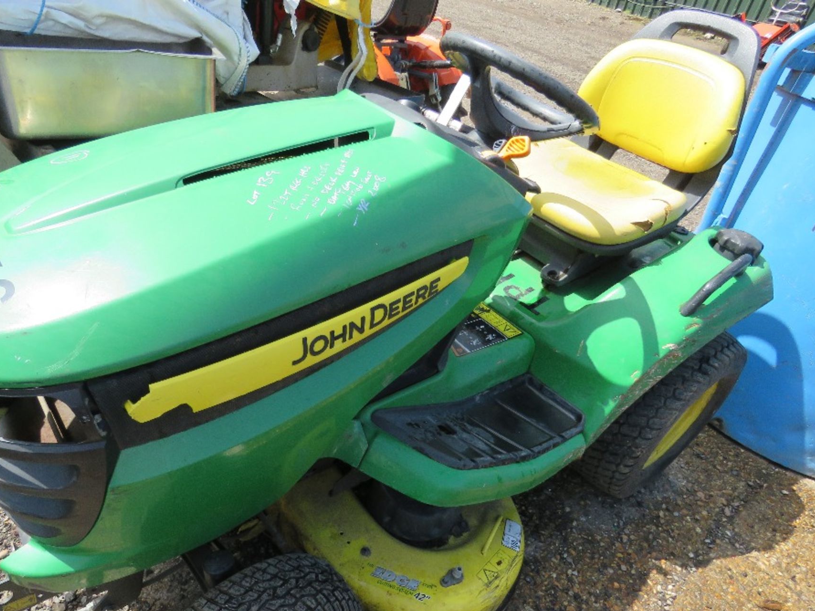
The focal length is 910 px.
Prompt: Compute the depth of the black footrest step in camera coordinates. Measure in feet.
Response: 5.8 ft

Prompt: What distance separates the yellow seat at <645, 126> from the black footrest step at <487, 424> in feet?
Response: 3.4 ft

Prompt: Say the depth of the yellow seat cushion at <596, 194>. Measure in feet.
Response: 7.0 ft

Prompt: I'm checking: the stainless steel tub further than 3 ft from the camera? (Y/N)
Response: Y

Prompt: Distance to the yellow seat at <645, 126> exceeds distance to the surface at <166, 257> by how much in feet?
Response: 3.6 ft

